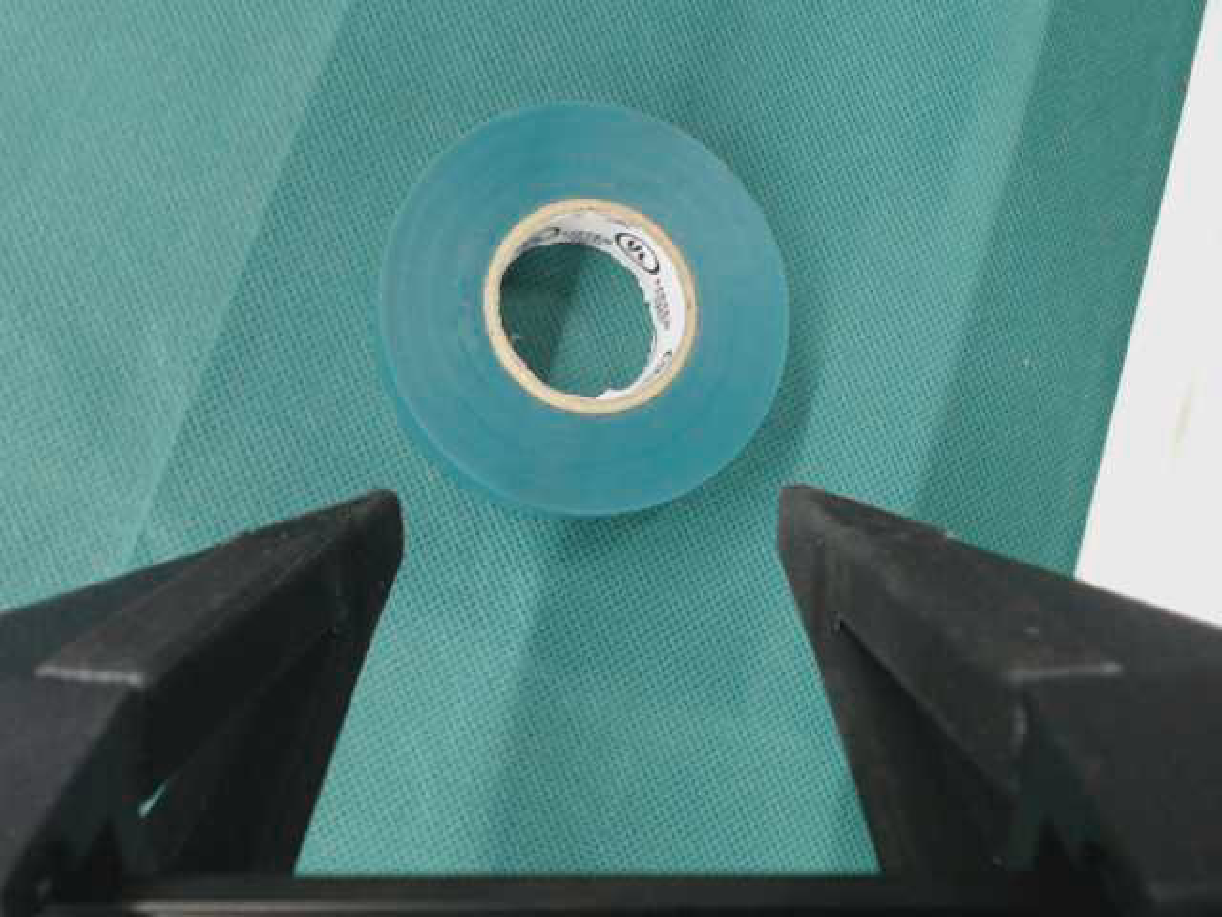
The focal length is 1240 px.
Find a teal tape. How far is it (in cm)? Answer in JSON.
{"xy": [600, 176], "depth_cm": 21.1}
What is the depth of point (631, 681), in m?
0.22
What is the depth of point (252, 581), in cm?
11.3
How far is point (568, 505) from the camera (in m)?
0.20
